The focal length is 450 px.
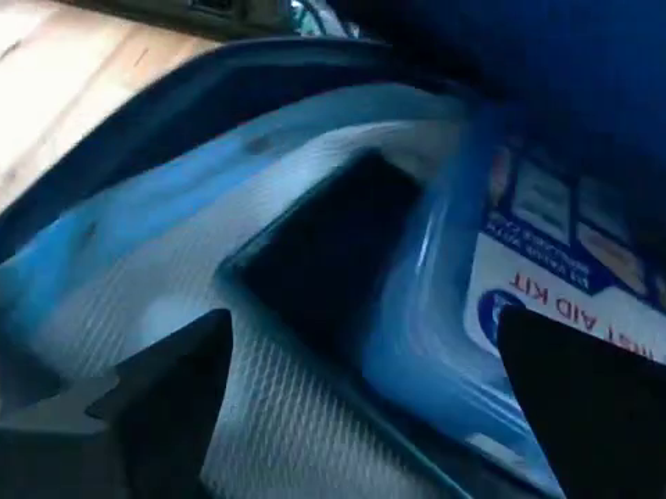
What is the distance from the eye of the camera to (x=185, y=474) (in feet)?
0.259

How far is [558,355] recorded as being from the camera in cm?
8.4

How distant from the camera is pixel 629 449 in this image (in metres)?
0.068

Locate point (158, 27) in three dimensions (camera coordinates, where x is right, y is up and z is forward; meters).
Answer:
(-0.153, 0.195, 0.390)

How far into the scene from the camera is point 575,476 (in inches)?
3.14

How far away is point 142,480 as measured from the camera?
0.064m

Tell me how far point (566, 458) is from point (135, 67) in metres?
0.370

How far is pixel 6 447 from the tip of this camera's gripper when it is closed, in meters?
0.079

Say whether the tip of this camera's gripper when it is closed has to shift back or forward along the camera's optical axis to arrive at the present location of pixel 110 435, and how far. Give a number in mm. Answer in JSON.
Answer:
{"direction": "back", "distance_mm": 54}

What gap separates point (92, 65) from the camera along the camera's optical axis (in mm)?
329

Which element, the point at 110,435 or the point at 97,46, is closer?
the point at 110,435

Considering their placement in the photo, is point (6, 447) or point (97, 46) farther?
point (97, 46)

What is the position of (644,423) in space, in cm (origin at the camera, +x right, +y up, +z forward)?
(4.5, -2.5, 6.4)

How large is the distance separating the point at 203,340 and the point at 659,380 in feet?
0.249

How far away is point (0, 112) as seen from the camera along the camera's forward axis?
0.275 meters

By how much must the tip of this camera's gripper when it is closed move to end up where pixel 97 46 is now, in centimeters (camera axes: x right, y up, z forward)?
(-19.4, 17.9, 23.9)

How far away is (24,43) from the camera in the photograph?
12.90 inches

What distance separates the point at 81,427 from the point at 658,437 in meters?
0.076

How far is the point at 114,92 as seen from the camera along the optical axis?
0.316m

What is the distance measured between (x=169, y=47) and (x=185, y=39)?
21mm

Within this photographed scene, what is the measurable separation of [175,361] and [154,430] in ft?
0.038

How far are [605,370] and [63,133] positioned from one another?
12.16 inches

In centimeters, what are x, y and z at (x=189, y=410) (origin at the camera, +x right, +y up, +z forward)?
(-2.6, -2.9, 7.9)
